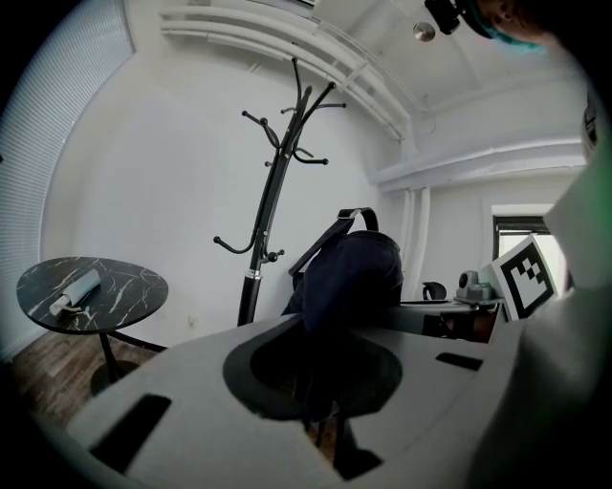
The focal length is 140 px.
Relative to the camera, point [222, 275] is deeper than point [265, 192] by 19.7 inches.
Measured from the camera, point [414, 166] is 42.0 inches away.
Comparing point [291, 129] with point [225, 161], the object at greater depth is point [225, 161].
By my estimate, point [220, 300] is 35.3 inches from the camera.
